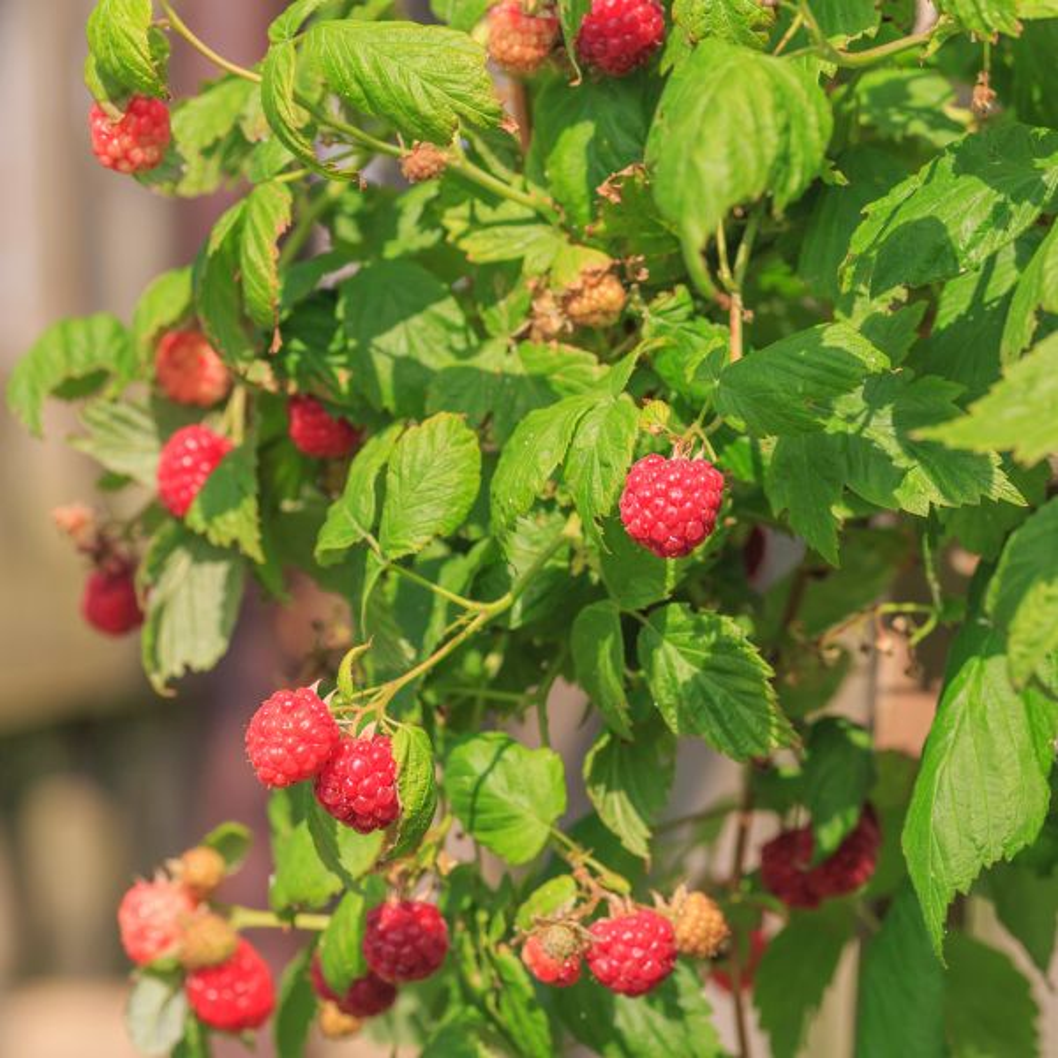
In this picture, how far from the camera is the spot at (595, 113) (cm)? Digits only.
68.6
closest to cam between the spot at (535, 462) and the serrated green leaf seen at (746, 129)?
serrated green leaf seen at (746, 129)
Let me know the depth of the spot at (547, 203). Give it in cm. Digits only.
70.3
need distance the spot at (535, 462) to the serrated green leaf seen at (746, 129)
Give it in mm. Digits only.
118
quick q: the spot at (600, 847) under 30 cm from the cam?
no
